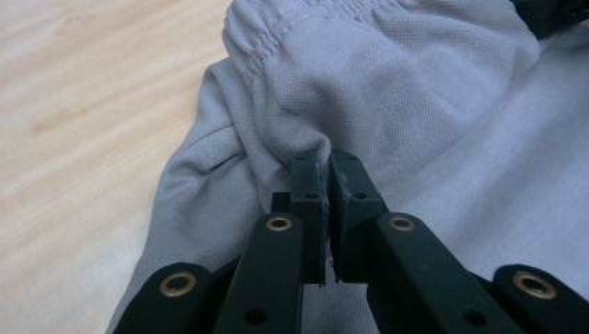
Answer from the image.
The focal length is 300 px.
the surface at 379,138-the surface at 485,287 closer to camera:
The surface at 485,287.
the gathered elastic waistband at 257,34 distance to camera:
4.3 inches.
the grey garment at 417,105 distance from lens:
4.0 inches.
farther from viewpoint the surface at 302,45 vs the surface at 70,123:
The surface at 70,123.
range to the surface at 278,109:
3.9 inches.
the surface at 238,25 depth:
4.6 inches.
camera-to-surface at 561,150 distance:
4.3 inches.
